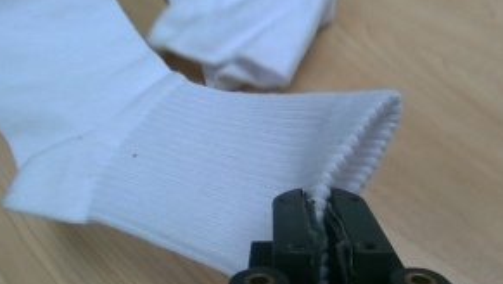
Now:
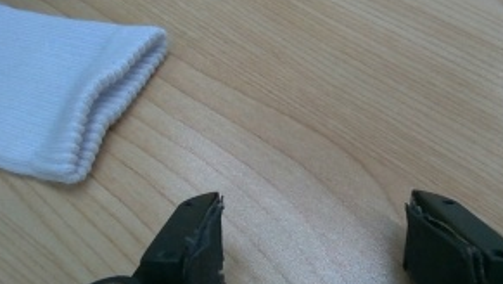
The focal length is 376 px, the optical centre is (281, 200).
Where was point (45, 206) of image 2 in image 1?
out of view
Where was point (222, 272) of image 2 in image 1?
out of view
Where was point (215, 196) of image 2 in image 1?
on the gripper
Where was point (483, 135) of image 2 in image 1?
out of view
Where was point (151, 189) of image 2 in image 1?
out of view
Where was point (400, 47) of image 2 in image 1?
out of view
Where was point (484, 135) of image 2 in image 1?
out of view
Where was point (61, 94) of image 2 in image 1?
hidden
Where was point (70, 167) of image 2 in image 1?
out of view
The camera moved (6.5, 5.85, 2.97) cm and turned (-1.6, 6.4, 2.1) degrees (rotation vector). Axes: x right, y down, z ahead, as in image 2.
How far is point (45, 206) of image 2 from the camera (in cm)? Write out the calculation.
In image 1: out of view, so can't triangulate
Depth ≈ 12.6 cm
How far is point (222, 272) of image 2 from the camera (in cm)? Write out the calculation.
In image 1: out of view, so can't triangulate
Depth ≈ 11.1 cm
